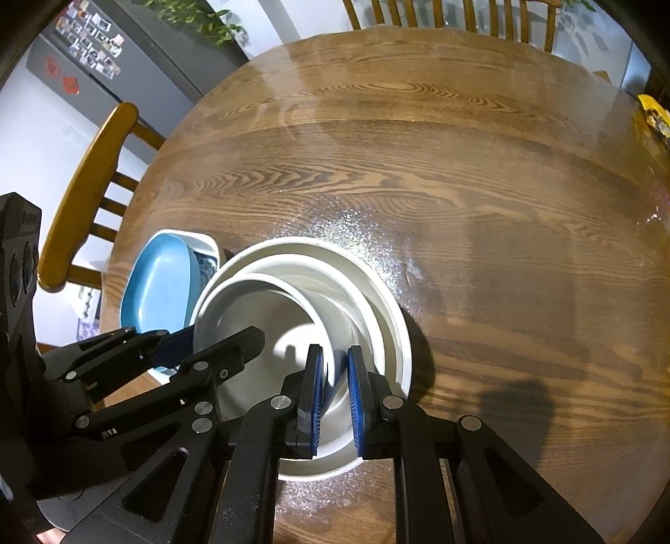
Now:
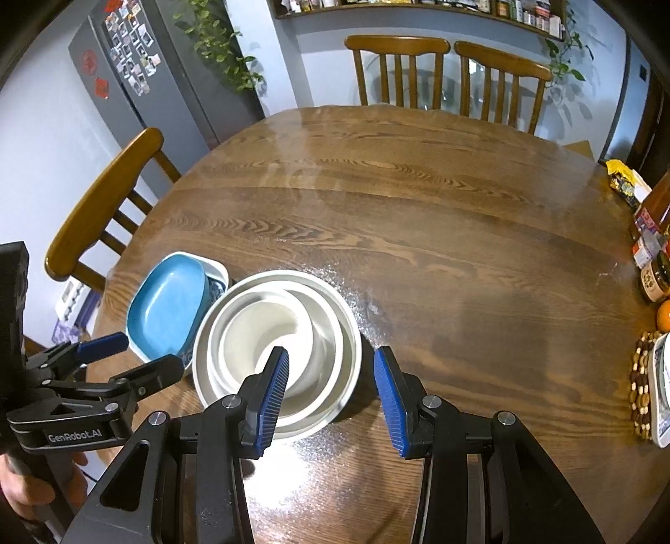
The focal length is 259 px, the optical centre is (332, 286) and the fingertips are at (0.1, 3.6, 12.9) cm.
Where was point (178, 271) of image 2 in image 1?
[166, 253]
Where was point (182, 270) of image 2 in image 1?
[170, 250]
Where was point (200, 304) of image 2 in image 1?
[190, 288]
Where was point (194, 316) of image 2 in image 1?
[186, 302]
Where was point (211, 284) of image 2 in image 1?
[203, 262]
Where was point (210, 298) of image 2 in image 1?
[203, 278]
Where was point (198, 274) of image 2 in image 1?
[186, 253]
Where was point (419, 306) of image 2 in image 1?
[473, 262]
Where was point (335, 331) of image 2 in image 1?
[363, 312]
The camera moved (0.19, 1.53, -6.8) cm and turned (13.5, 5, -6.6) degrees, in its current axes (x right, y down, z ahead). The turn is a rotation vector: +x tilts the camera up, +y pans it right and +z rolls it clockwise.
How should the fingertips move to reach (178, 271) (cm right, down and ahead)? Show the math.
Same point in image 1: (166, 253)
Lens distortion: large, but it has little effect on this depth
Without the rotation = (166, 253) rotated by (-13.5, -5, 6.6) degrees = (136, 293)
Disparity in x = 136 - 178 = -42 px
Pixels from centre = 136 - 332 = -196 px
Depth = (focal length * move right - pixels from centre * move ahead) / disparity = (259 * 0.19 - (-196) * (-6.8)) / (-42) = (49.21 - 1332.8) / (-42) = -1283.59 / (-42) = 30.6 cm
Right of the camera ~ -20.9 cm
Down from the camera ~ -2.0 cm
Offset = (right, down, depth) - fingertips = (-20.9, -2.0, 30.6) - (0.1, 3.6, 12.9) = (-21.0, -5.6, 17.7) cm
Between the fingers? no
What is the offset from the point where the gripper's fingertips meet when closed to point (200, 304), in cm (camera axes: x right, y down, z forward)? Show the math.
Same point in image 1: (190, 288)
Lens distortion: large, but it has little effect on this depth
Without the rotation = (190, 288) rotated by (-13.5, -5, 6.6) degrees = (152, 333)
Disparity in x = 152 - 200 = -48 px
Pixels from centre = 152 - 332 = -180 px
Depth = (focal length * move right - pixels from centre * move ahead) / disparity = (259 * 0.19 - (-180) * (-6.8)) / (-48) = (49.21 - 1224) / (-48) = -1174.79 / (-48) = 24.5 cm
Right of the camera ~ -13.9 cm
Down from the camera ~ 1.9 cm
Offset = (right, down, depth) - fingertips = (-13.9, 1.9, 24.5) - (0.1, 3.6, 12.9) = (-14.0, -1.7, 11.6) cm
Between the fingers? no
